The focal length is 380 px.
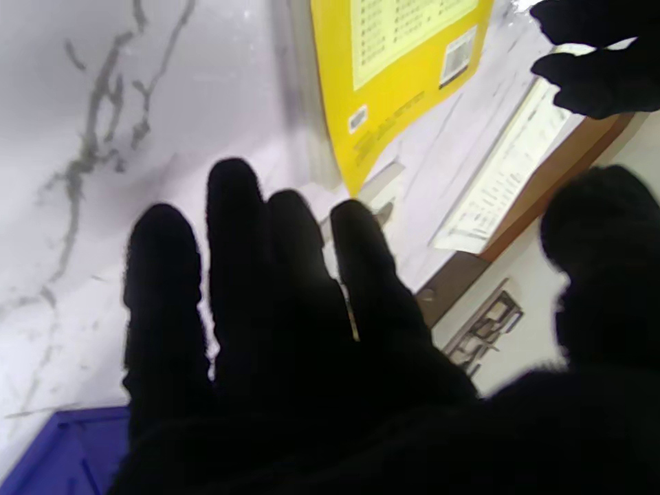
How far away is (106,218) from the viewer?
0.126 metres

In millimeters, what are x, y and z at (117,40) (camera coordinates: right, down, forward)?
(-59, -57, 100)

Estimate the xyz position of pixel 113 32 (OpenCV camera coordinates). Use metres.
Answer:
(-0.059, -0.059, 0.098)

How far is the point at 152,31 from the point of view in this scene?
0.105m

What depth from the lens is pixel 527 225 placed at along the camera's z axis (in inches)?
25.18

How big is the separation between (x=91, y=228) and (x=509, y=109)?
1.057 feet

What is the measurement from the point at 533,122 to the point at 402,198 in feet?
0.664

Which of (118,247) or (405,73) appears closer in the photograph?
(118,247)

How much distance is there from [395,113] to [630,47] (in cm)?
12.6

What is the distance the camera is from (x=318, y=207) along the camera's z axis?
0.208 m

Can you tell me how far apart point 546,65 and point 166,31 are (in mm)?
207

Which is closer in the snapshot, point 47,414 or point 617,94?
point 47,414

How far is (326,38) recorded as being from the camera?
14.2 cm

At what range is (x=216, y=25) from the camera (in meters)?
0.116

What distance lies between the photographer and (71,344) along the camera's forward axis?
142 mm

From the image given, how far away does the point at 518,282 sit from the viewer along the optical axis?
60.3cm

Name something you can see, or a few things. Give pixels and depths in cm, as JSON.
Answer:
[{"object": "yellow book", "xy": [400, 75], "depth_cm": 19.1}]
